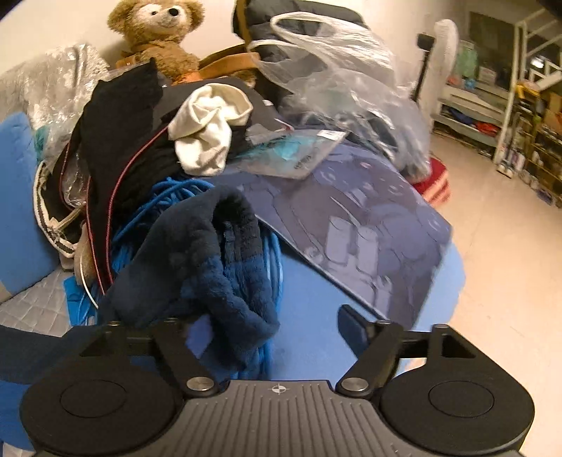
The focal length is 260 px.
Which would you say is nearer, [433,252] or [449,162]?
[433,252]

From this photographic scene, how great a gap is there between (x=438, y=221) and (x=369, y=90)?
26.0 centimetres

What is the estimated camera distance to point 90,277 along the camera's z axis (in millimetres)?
294

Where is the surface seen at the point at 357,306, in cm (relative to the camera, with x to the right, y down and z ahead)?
(7.0, 5.4, 22.2)

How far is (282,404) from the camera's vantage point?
0.051 meters

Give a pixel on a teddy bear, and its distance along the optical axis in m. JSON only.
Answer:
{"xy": [158, 39], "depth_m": 0.441}

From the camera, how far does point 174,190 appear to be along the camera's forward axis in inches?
9.27

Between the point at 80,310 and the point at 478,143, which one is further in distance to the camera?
the point at 478,143

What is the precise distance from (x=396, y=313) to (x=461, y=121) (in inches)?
130.27

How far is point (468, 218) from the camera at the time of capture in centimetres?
127.7

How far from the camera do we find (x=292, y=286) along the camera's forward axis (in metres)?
0.224

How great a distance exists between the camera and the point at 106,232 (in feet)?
0.826

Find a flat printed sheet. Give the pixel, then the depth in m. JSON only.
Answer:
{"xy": [369, 239], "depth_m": 0.254}

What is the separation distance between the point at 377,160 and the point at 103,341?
35.8 cm

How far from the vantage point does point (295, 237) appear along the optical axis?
0.236 meters

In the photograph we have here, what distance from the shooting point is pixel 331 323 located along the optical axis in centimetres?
21.6

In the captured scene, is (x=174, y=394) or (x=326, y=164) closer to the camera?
(x=174, y=394)

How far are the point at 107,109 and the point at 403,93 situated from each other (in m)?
0.521

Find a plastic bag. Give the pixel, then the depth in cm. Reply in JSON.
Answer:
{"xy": [334, 70], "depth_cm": 37.2}

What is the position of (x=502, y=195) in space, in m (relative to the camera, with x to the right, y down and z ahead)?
(1.834, -0.412, 1.547)
